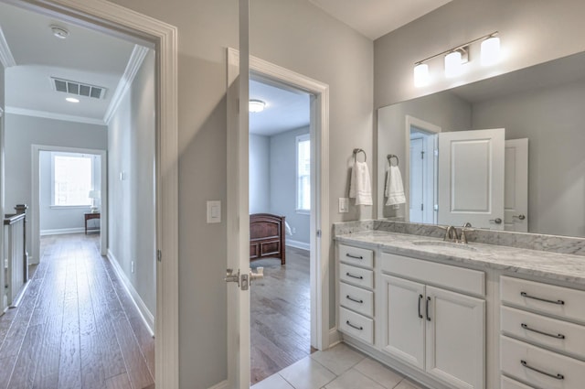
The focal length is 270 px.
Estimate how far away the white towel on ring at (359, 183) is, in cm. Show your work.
Edges: (361, 161), (360, 205)
True span ≈ 37.5 cm
Span in the image = √((361 − 360)² + (205 − 161)²) = 44 px
Depth = focal length × true span ÷ span in the image = 270 × 37.5 ÷ 44 = 230.1 cm
